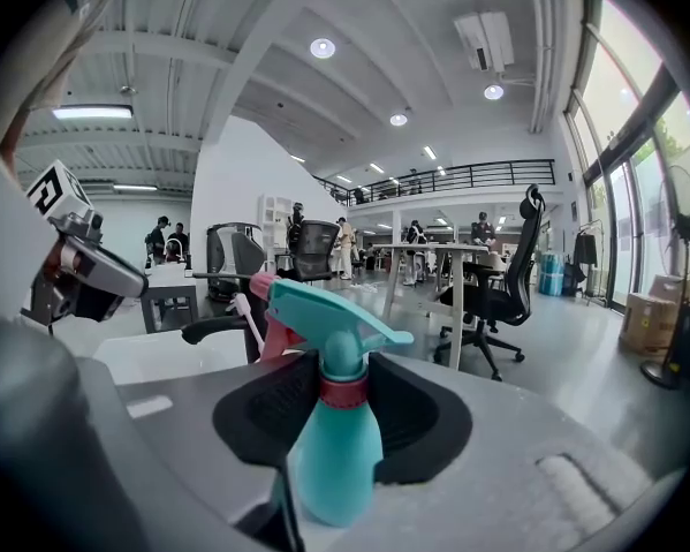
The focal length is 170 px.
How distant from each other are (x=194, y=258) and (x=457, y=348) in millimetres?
2886

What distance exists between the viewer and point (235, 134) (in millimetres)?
2402

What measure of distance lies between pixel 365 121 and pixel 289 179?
433.4 centimetres

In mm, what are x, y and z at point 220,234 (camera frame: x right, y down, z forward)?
(-1215, -398, 1461)

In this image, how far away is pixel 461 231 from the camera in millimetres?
6581

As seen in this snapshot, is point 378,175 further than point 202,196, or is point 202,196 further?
point 378,175

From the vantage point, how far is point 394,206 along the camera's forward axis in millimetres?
5761

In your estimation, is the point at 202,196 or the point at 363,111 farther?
the point at 363,111

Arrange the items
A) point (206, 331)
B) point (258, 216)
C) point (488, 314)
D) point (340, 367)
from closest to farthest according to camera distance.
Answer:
1. point (340, 367)
2. point (206, 331)
3. point (488, 314)
4. point (258, 216)

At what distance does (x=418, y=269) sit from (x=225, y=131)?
4710 mm

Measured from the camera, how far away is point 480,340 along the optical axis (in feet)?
3.083

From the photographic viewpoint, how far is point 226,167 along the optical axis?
2.381 metres

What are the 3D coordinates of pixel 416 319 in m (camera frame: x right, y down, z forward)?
(0.750, 0.464, 1.733)

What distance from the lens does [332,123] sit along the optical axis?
5163 mm

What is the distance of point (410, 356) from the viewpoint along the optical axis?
3.499 feet

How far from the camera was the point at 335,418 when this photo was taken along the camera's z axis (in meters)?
0.080

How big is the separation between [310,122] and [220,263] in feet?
20.734

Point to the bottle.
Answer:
(333, 446)
